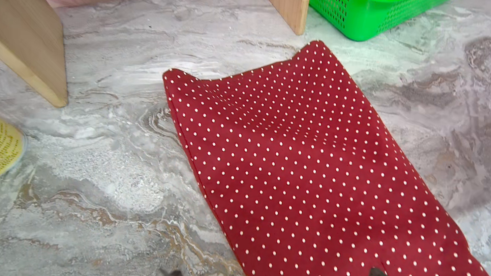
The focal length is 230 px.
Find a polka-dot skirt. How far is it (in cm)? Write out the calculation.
Location: (323, 203)
Opposite edges: (247, 275), (411, 165)
Span in pixels = √((411 - 247)² + (275 - 165)²) = 197 px
True span ≈ 23.1 cm
Distance from the camera = focal length · true span / span in pixels = 230 · 23.1 / 197 = 27.0 cm
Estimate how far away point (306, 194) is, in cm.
26.8
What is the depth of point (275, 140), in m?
0.290
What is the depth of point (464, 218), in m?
0.269
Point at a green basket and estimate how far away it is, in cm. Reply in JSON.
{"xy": [363, 10], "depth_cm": 35.6}
